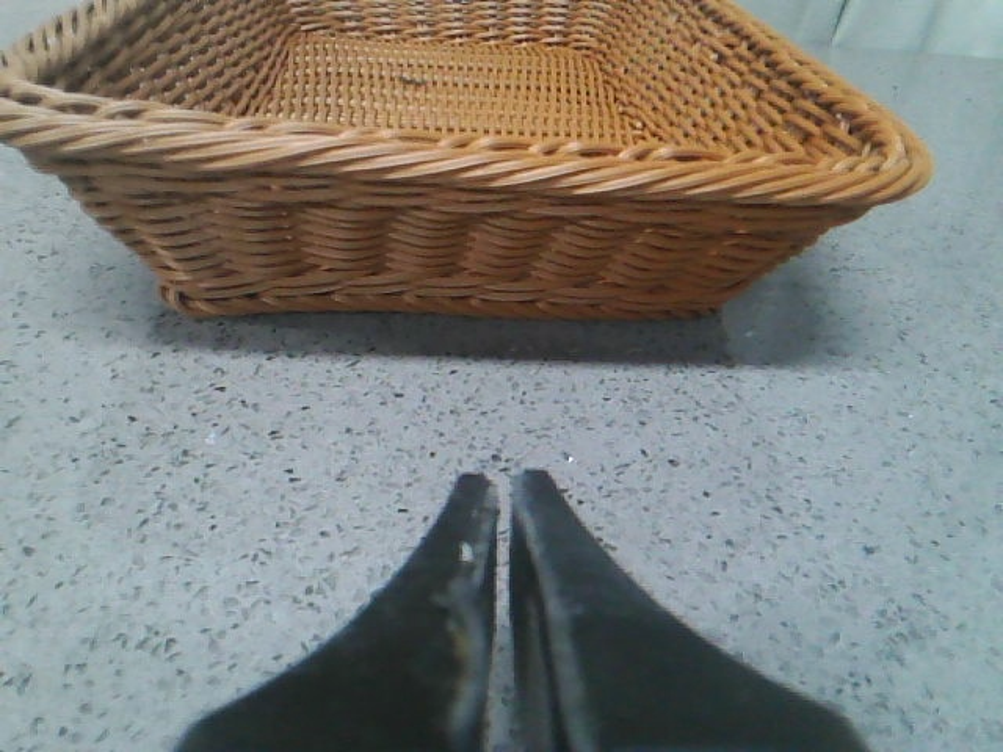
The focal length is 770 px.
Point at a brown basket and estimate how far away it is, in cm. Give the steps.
Location: (456, 220)
Opposite edges: (25, 159), (930, 159)
Size in the image = 930 - 25 = 905 px
Physical size ≈ 21.6 cm
Depth = focal length × physical size / size in the image = 770 × 21.6 / 905 = 18.4 cm
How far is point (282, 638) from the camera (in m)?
0.146
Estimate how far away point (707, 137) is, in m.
0.296
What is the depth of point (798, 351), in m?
0.241
